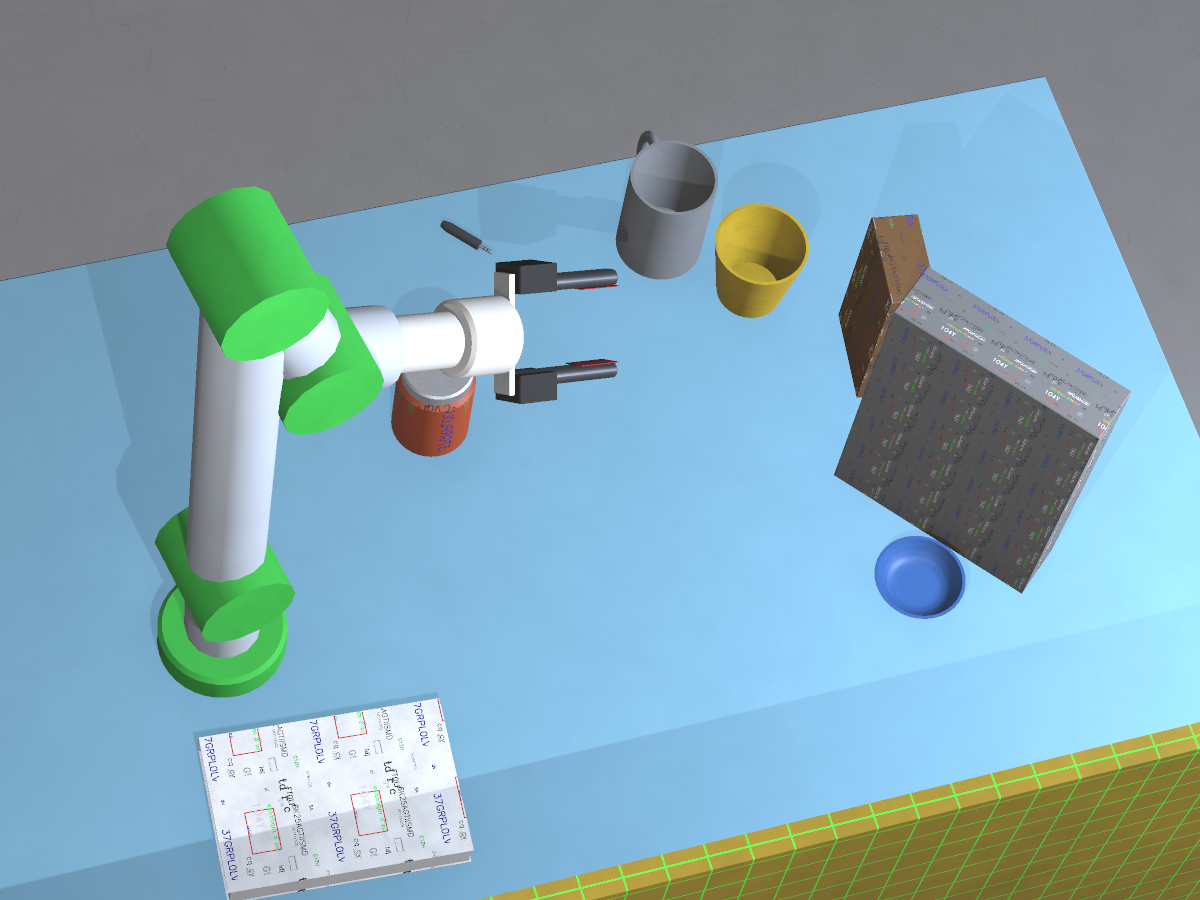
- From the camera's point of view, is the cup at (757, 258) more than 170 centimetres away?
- Yes.
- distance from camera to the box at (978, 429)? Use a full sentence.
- From the lens, the box at (978, 429) is about 298 centimetres away.
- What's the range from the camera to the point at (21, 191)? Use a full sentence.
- The camera sees the point at (21, 191) at a depth of 395 centimetres.
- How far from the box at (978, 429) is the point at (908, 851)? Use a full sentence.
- Taking depth into account, the point at (908, 851) and the box at (978, 429) are 56 centimetres apart.
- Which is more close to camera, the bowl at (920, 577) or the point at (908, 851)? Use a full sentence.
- Looking at the bowl at (920, 577) and the point at (908, 851), the camera sits closer to the point at (908, 851).
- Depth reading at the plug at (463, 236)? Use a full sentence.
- The plug at (463, 236) is at a depth of 325 centimetres.
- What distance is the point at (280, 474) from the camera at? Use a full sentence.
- The distance from the camera to the point at (280, 474) comes out to 312 centimetres.
